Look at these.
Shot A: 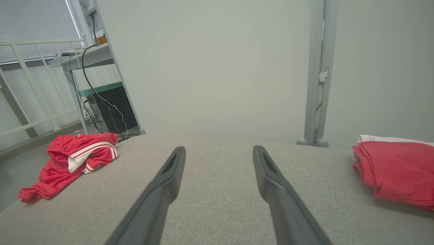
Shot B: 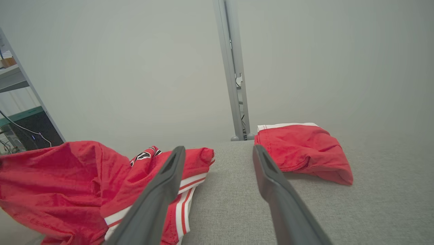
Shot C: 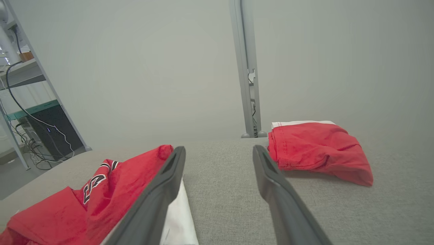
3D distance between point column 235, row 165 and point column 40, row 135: 199.6 cm
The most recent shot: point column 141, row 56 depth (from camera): 68.1 cm
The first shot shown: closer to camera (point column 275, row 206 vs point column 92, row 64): Point column 275, row 206
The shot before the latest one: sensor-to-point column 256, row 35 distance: 56.8 cm
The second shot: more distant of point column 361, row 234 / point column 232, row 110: Point column 232, row 110
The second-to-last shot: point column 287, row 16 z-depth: 52.7 cm
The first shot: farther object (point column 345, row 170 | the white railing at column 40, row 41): The white railing at column 40, row 41
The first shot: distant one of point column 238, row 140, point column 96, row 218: Point column 238, row 140
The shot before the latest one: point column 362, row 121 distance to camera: 62.4 cm
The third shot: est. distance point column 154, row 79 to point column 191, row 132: 28.6 cm
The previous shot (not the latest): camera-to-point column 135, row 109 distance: 76.7 cm
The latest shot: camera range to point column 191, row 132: 79.6 cm
